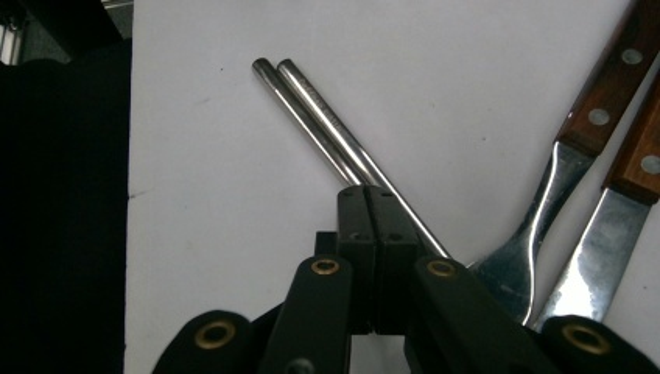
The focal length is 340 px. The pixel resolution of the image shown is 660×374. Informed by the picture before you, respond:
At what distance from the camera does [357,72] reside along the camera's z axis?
133 mm

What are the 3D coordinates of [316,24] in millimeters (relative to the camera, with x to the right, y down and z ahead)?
(-5, -69, 143)

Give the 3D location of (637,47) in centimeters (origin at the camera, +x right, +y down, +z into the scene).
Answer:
(10.3, -4.7, 11.3)

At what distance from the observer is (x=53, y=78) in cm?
22.7

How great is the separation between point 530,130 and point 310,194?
80 mm

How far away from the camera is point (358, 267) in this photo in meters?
0.07

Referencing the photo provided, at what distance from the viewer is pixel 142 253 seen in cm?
11.7

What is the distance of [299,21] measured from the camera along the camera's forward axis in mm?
145

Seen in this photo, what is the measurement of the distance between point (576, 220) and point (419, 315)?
0.07 metres

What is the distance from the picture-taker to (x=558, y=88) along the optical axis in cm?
12.2

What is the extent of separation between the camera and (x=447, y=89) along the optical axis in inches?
4.98

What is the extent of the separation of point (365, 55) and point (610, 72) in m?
0.08

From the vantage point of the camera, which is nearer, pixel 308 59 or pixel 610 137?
pixel 610 137

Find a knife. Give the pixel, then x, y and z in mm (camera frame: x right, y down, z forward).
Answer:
[600, 242], at (80, 16, 99)

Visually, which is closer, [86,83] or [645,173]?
[645,173]

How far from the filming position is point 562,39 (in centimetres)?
12.8

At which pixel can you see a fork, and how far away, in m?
(536, 234), 0.103 m

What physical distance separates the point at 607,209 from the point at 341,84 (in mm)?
97

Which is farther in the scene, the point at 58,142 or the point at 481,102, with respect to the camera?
the point at 58,142
